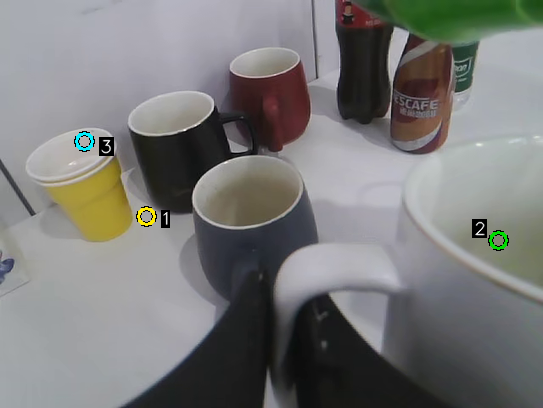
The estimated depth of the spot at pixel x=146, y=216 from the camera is 409mm.
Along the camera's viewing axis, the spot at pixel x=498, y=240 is 131mm out.
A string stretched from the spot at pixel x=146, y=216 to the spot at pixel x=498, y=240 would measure 338mm.
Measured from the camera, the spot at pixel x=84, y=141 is 381mm away.
